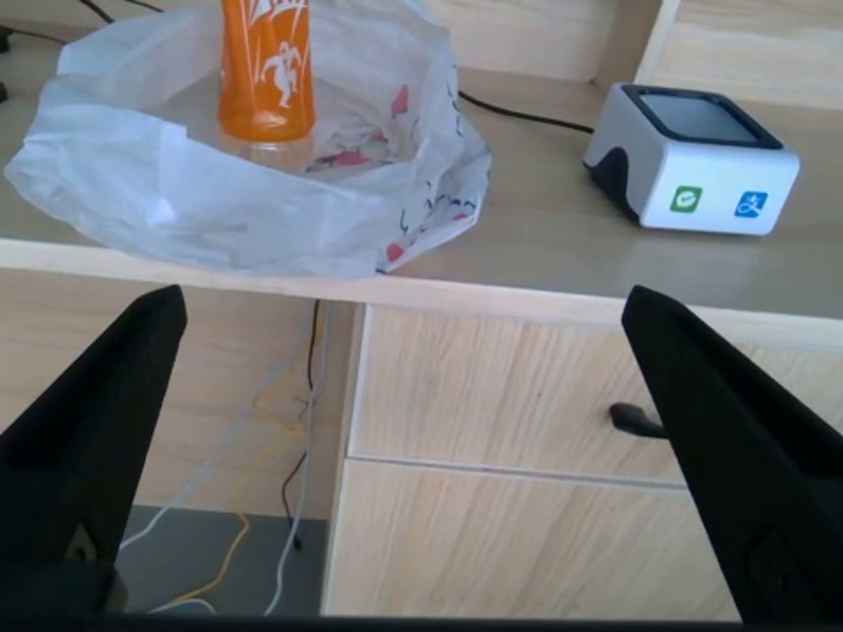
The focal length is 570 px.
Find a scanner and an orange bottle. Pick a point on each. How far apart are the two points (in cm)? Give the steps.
Scanner: pixel (694, 157), depth ≈ 35.2 cm
Orange bottle: pixel (267, 71), depth ≈ 36.7 cm
Gap in the image plane ≈ 27.5 cm
Depth gap = 36.7 - 35.2 = 1.5 cm
Distance = √(gap in the image plane² + depth gap²) = √(27.5² + 1.5²) = 27.5 cm
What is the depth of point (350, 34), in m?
0.460
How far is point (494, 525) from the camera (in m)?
0.450
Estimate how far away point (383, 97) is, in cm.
46.7
